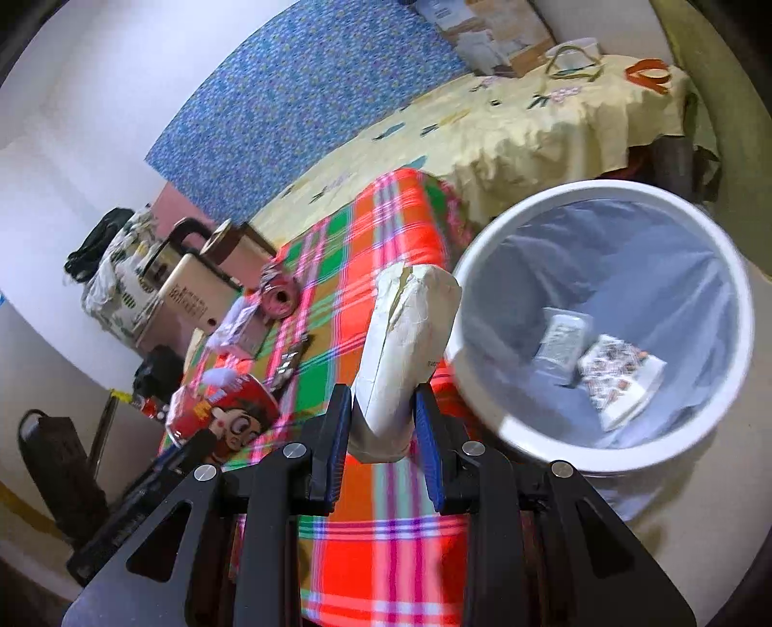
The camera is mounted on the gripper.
[request] Can you estimate how wide the crumpled white carton actually is, in cm? Round it.
[reply] 3 centimeters
[request] Looking at this photo, what's the depth of the white bin, in cm? Round it.
[reply] 19 centimeters
[request] Please estimate how far the white bin near (599, 188) lies from the crumpled white carton near (410, 328). [cm] Round it.
[reply] 23 centimeters
